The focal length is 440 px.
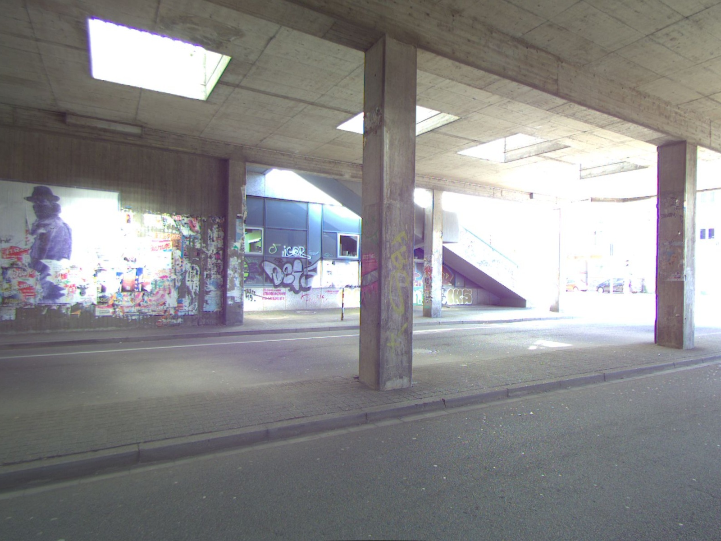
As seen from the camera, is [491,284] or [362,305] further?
[491,284]

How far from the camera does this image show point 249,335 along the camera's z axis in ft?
35.3

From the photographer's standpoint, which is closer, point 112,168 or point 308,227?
point 112,168

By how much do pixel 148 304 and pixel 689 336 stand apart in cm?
1313

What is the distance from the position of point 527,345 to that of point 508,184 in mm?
9988

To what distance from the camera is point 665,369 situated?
22.6ft

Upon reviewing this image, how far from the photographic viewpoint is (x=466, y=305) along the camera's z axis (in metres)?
19.1

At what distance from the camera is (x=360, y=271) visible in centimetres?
554

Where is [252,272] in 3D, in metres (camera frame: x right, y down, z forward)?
(-3.93, 0.08, 16.43)

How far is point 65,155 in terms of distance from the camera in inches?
425

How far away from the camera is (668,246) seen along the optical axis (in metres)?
8.84

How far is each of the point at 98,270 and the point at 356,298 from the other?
843 centimetres

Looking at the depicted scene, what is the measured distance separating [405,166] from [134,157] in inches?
348

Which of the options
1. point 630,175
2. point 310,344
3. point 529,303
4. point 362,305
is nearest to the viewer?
point 362,305

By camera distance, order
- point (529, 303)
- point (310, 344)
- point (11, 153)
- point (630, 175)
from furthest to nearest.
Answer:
point (529, 303)
point (630, 175)
point (11, 153)
point (310, 344)

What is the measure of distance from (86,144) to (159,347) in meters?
5.57

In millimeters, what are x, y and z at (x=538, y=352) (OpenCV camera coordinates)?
(3129, 1384, 7644)

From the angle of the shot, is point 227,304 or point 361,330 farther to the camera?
point 227,304

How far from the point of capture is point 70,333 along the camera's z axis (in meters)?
10.1

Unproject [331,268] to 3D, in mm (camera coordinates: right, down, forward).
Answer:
(-1146, -71, 17953)

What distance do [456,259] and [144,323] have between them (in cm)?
1278

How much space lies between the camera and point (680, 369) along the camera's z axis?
6.88 meters

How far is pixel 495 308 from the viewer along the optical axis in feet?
60.6
